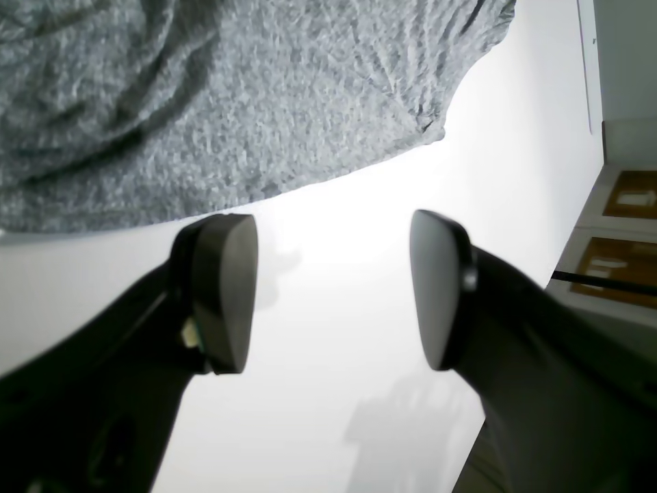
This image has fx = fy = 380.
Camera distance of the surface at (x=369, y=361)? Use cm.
about 33 cm
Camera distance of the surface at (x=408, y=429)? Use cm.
about 40 cm
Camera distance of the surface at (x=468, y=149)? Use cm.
about 37 cm
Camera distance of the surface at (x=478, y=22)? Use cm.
about 34 cm
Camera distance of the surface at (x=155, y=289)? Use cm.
about 8 cm
